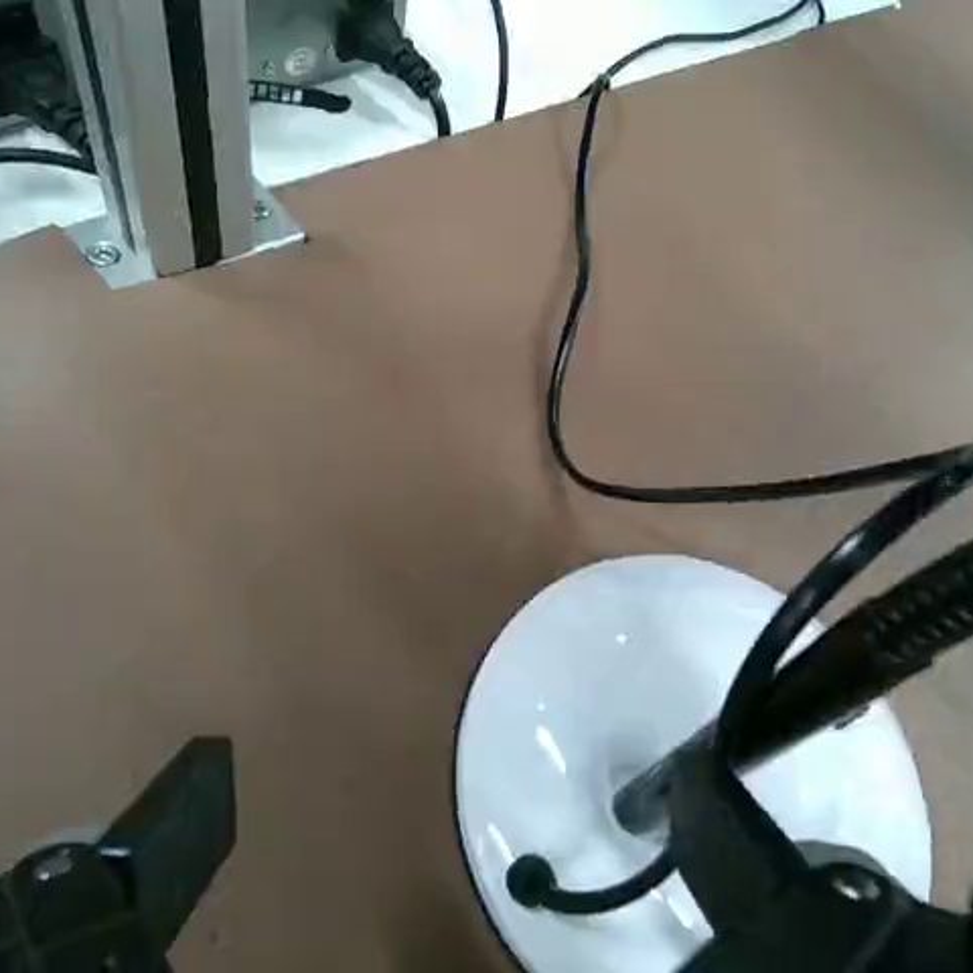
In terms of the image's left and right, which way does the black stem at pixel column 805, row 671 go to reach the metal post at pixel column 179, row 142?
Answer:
left
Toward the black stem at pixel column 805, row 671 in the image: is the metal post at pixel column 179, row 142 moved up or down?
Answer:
down
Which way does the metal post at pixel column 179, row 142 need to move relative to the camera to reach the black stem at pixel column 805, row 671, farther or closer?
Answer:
closer
